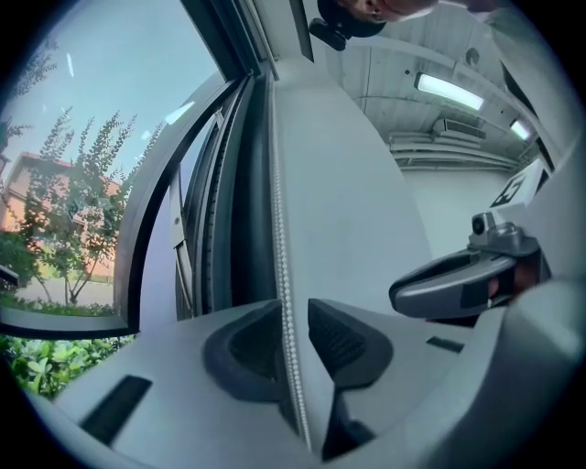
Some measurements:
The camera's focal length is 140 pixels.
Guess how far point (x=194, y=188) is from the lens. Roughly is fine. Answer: Around 22 cm.
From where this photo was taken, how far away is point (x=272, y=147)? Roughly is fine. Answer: Around 26 cm.
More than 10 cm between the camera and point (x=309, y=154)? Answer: Yes.
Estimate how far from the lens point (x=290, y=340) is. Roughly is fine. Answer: Around 16 cm.
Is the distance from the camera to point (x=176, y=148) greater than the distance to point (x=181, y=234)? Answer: Yes.
